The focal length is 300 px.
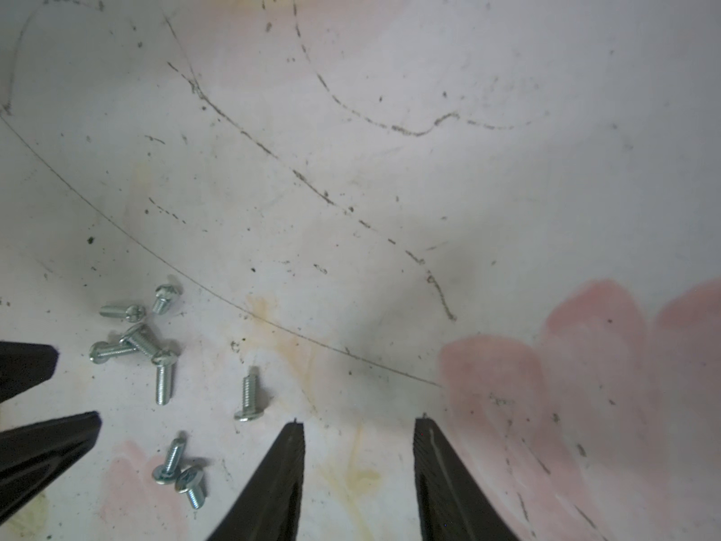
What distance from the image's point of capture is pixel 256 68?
0.403 feet

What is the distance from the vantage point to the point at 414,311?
0.12 m

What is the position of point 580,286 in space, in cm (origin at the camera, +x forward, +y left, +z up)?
(10.5, -7.5, -0.5)

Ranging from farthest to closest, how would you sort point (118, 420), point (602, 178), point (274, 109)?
1. point (118, 420)
2. point (274, 109)
3. point (602, 178)

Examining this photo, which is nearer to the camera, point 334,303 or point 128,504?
point 334,303

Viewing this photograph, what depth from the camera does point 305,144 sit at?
121 mm

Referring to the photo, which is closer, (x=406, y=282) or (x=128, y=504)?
(x=406, y=282)

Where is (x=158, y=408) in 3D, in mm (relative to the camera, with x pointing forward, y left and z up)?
(148, 99, -63)

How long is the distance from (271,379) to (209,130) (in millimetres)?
105

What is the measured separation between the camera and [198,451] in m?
0.14

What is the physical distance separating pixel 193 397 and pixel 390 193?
126 millimetres

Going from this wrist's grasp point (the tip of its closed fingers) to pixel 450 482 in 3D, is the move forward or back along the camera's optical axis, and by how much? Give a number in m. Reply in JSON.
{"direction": "back", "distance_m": 0.027}

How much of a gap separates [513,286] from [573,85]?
0.07 metres

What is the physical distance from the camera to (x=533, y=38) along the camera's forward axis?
0.333 feet

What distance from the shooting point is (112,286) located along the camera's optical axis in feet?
0.48

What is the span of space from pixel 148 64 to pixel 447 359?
176mm

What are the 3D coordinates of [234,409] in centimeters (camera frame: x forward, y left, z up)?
(13.9, 5.8, -5.9)

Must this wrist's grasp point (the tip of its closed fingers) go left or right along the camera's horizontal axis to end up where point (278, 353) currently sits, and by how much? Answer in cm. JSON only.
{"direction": "left", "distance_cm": 3.5}

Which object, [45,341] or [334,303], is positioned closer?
[334,303]

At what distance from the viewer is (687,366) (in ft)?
0.33

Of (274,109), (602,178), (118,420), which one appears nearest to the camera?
(602,178)

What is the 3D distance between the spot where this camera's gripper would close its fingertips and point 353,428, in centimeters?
3.3

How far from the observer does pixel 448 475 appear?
0.234 ft

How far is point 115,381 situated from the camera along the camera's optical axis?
152mm

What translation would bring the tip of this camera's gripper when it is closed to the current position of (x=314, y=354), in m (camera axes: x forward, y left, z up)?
(0.032, 0.018, 0.016)

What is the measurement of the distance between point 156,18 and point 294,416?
17.4 cm

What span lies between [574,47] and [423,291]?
0.296 ft
